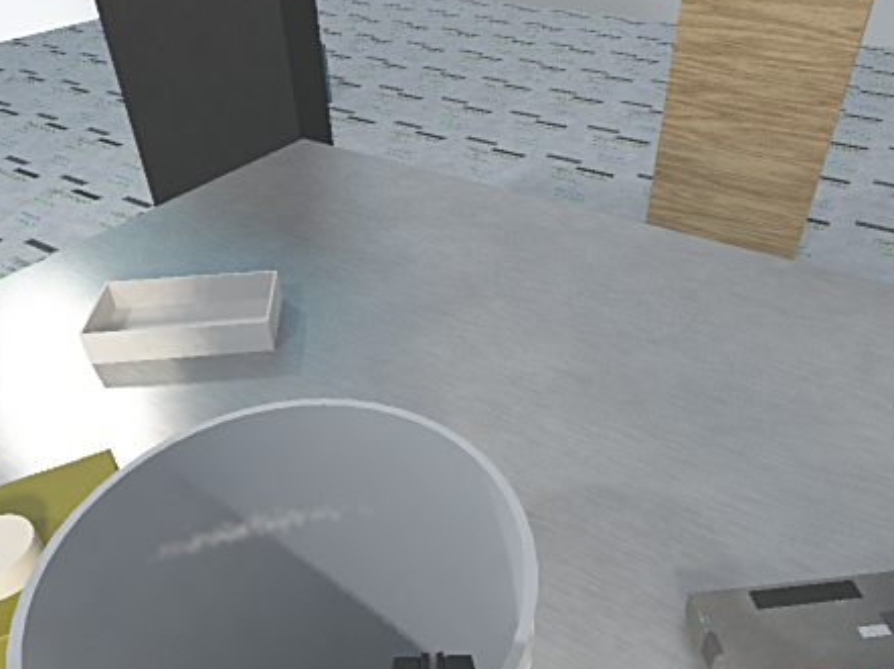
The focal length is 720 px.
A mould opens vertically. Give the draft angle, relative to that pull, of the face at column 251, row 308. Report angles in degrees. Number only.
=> 88
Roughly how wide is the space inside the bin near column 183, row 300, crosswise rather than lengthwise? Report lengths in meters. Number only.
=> 0.06
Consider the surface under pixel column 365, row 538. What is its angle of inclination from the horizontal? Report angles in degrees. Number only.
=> 89
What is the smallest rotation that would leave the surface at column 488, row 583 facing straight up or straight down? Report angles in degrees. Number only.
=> 89
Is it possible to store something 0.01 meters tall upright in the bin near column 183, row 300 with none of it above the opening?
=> Yes
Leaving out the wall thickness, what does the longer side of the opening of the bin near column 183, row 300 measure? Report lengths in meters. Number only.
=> 0.11
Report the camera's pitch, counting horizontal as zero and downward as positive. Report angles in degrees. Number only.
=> 36
